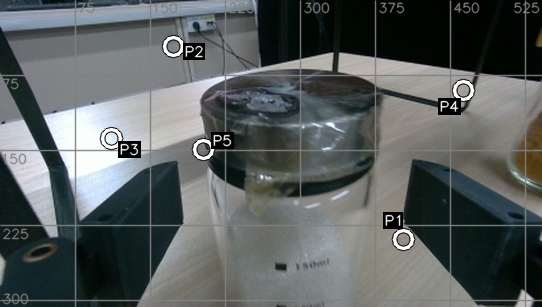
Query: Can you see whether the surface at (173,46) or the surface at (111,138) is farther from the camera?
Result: the surface at (173,46)
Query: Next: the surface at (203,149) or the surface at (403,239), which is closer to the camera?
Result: the surface at (403,239)
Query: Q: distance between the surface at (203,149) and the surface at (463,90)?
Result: approx. 0.508 metres
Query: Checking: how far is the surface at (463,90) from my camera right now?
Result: approx. 0.537 metres
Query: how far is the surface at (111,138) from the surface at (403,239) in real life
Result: approx. 0.382 metres
